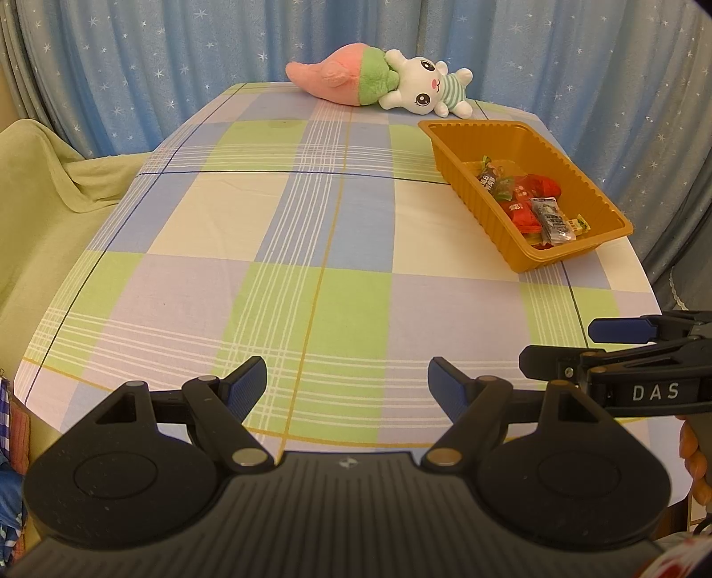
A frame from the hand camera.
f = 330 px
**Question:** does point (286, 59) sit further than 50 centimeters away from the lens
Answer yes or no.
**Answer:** yes

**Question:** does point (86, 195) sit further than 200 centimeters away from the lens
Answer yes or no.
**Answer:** no

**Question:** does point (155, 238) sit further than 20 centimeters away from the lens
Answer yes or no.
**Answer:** yes

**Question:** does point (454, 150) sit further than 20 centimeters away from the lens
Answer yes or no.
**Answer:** yes

